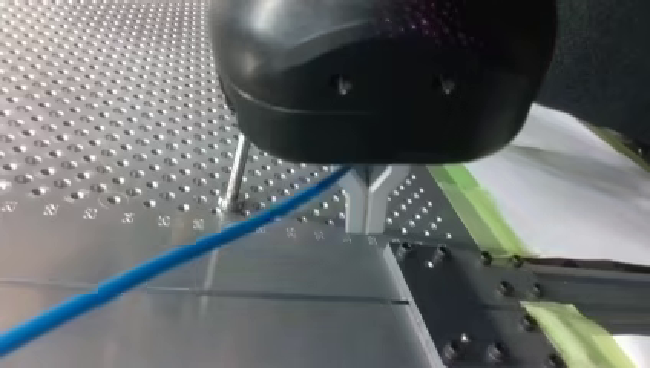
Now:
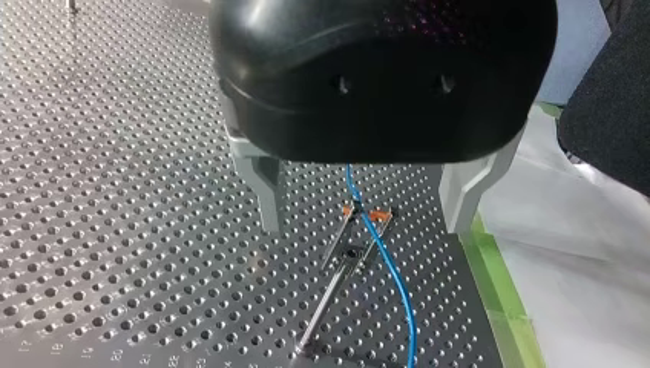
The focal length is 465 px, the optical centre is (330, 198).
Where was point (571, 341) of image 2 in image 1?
[530, 209]
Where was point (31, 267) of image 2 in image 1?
out of view
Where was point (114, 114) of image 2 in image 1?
out of view
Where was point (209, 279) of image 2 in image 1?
[102, 142]
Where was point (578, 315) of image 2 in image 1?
[533, 190]
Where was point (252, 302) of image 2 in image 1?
[161, 164]
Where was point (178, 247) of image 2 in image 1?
[61, 114]
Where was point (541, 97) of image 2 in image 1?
hidden
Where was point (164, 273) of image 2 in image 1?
[41, 133]
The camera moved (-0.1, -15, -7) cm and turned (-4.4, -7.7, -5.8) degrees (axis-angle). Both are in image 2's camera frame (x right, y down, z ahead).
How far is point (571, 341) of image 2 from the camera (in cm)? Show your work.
Match in image 1: (530, 209)
Lens distortion: small
Corrected for the turn = (530, 209) rotated by (4.4, 7.7, 5.8) degrees = (608, 198)
Disparity in y = 198 - 341 = -143 px
Pixels from centre = 198 - 198 = 0 px
Depth = (focal length * move down - pixels from centre * move ahead) / disparity = (465 * (-15) - 0 * (-7)) / (-143) = (-6975 - 0) / (-143) = -6975 / (-143) = 48.8 cm
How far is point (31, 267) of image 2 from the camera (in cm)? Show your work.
Match in image 1: out of view, so can't triangulate
Depth ~ 37.2 cm
